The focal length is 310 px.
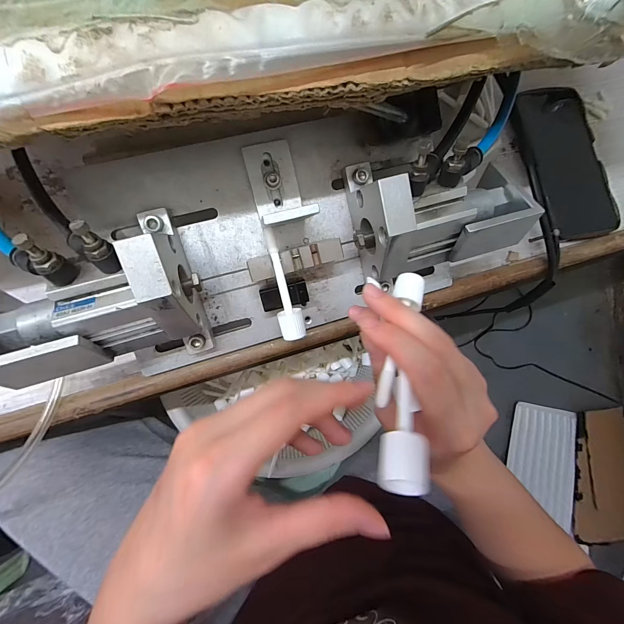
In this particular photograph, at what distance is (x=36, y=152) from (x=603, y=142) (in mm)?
581

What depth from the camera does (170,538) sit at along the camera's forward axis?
128 mm

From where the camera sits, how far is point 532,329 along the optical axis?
114.0cm

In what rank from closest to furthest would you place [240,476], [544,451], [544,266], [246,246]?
[240,476]
[246,246]
[544,266]
[544,451]

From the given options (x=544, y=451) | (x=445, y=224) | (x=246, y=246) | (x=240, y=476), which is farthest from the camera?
(x=544, y=451)

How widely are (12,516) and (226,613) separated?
0.740 feet

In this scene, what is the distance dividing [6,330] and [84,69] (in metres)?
0.157

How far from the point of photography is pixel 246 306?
25.7 centimetres

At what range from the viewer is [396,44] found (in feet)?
0.478

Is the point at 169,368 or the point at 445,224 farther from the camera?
the point at 169,368

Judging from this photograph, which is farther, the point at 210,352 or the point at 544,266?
the point at 544,266

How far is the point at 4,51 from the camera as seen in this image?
0.126 m

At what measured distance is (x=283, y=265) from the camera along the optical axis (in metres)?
0.223

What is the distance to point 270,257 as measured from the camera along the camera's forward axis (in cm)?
22.1

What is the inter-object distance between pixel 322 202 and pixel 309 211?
0.211 feet

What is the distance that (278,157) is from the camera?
9.01 inches

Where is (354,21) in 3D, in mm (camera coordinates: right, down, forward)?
(20, -136, 139)

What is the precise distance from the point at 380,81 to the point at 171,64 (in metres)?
0.101

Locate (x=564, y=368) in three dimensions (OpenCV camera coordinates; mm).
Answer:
(913, 202, 1110)

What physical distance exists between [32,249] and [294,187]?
164 mm

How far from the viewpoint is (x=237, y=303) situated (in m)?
0.255

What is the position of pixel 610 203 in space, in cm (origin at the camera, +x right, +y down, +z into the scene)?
(32.0, -11.7, 32.1)

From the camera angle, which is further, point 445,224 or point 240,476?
point 445,224
